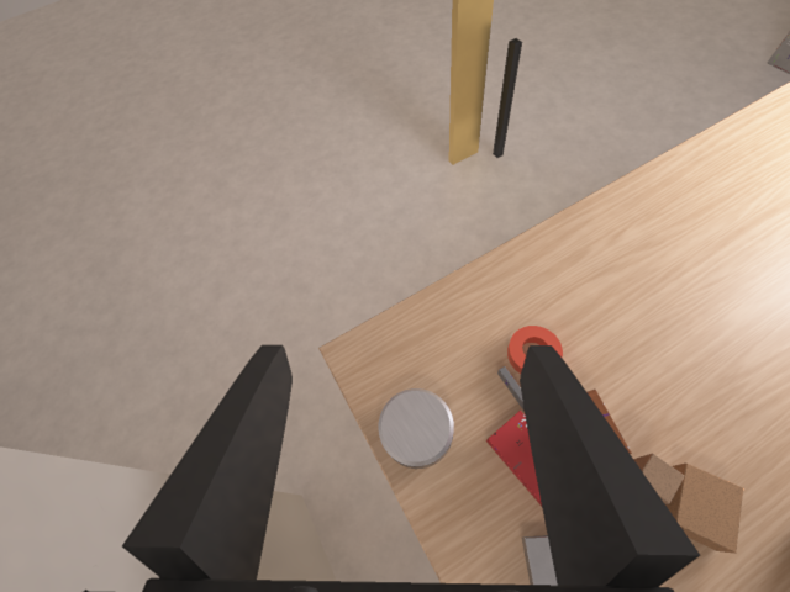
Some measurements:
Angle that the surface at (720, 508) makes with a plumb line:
90°
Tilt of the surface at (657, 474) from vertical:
90°
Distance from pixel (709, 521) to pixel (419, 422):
0.289 meters
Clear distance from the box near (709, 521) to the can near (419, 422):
0.221 meters
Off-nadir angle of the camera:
30°
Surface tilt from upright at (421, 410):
90°
